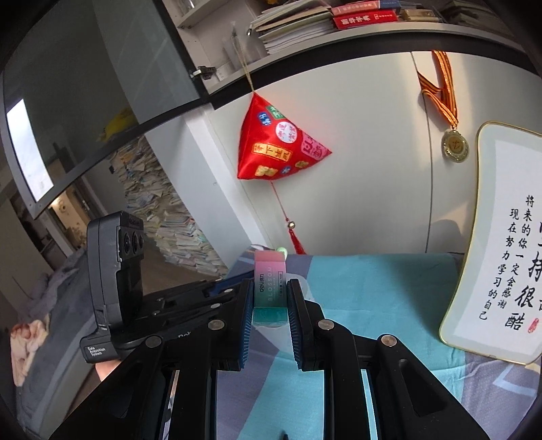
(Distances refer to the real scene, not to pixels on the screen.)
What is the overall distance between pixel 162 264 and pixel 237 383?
1.69 meters

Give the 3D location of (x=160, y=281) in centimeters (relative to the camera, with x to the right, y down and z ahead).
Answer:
(-86.6, 39.8, 147.4)

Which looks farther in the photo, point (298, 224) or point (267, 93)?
point (298, 224)

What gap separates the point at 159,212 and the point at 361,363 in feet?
4.05

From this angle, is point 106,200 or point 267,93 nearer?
point 267,93

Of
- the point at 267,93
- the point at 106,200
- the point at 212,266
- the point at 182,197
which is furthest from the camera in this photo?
the point at 106,200

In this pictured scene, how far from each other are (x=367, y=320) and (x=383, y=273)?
81 mm

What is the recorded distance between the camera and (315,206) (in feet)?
1.82

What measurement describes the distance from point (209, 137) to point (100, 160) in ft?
1.02

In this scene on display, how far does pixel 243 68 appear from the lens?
378 mm

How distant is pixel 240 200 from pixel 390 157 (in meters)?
0.45

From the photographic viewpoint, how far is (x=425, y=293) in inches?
8.61

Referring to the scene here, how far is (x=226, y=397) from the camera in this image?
21.2 cm

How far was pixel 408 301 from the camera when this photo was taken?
0.23 meters

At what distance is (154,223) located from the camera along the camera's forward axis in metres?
1.25

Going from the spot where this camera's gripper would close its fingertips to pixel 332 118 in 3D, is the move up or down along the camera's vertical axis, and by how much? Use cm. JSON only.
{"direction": "up", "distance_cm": 27.0}

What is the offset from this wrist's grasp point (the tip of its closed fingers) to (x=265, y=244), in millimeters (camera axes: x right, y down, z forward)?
(-14, 11, 622)

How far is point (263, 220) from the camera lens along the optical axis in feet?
2.27

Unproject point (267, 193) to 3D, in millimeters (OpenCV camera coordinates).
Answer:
(-7, -111, 599)

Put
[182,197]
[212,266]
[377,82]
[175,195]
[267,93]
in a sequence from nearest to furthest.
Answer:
[377,82] < [267,93] < [182,197] < [175,195] < [212,266]

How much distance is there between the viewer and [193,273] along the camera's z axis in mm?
1380

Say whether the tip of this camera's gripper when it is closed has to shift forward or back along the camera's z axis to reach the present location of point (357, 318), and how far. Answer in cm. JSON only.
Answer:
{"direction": "forward", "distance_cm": 11.5}

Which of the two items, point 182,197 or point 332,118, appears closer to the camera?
point 332,118

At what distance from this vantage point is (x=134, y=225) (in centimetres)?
14.7

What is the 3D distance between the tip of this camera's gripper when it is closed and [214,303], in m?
0.04

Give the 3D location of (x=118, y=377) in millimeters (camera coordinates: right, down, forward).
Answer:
(-51, 50, 43)

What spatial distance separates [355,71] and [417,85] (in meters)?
0.13
